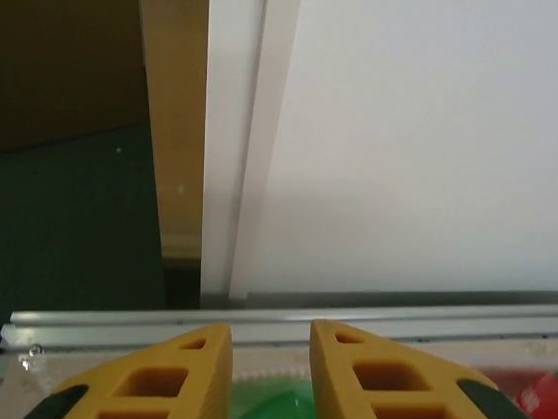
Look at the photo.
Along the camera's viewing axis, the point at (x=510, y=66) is 33.0 centimeters out.
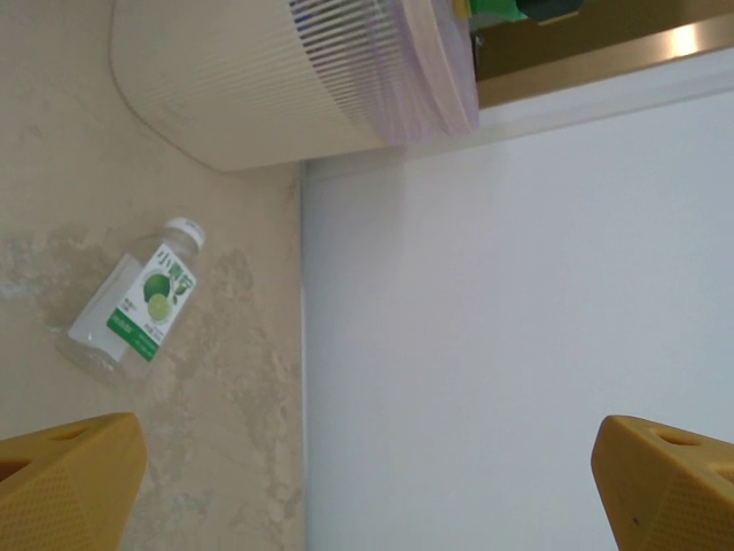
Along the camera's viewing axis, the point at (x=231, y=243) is 55.3 centimeters out.
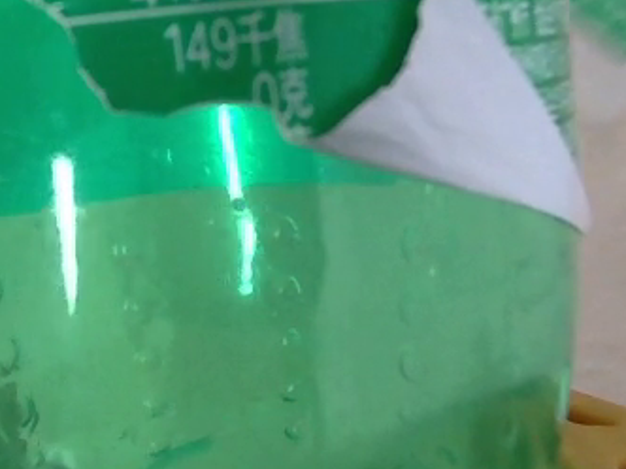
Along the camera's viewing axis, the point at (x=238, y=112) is 4.4 centimeters out.
